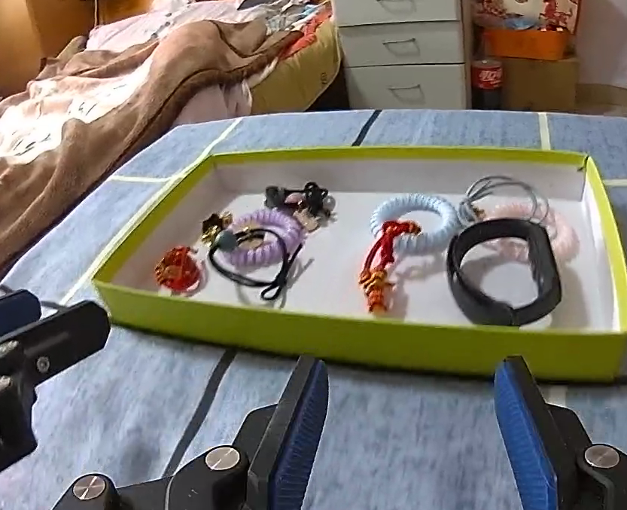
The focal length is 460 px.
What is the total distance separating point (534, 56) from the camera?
133.1 centimetres

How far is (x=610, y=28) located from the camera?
4.288 feet

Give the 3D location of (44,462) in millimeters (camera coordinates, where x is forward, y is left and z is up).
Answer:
(198, 148, -105)

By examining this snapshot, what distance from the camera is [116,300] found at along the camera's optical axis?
0.249m

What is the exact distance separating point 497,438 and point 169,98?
2.670 ft

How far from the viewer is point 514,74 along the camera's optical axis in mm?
1395

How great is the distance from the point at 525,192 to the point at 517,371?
0.680ft

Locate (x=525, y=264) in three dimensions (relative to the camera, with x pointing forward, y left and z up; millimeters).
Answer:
(228, -112, -5)

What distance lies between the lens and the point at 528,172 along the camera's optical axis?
0.269 metres

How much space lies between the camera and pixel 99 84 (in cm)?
123.7

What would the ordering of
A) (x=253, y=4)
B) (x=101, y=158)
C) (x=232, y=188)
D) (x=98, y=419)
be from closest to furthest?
1. (x=98, y=419)
2. (x=232, y=188)
3. (x=101, y=158)
4. (x=253, y=4)

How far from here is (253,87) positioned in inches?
41.94

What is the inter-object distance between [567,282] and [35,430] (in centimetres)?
30.5

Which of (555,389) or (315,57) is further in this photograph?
(315,57)

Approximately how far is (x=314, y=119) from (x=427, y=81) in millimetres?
1022

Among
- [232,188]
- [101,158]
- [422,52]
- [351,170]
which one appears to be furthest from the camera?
[422,52]

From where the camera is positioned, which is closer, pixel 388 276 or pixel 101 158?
pixel 388 276

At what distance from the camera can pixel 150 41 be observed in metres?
1.581

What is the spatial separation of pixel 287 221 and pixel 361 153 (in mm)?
69

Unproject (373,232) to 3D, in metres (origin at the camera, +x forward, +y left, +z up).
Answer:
(0.270, -0.035, 0.013)

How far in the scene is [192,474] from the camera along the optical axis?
7.6 cm

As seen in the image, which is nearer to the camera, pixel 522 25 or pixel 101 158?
pixel 101 158

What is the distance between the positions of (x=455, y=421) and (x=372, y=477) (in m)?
0.041
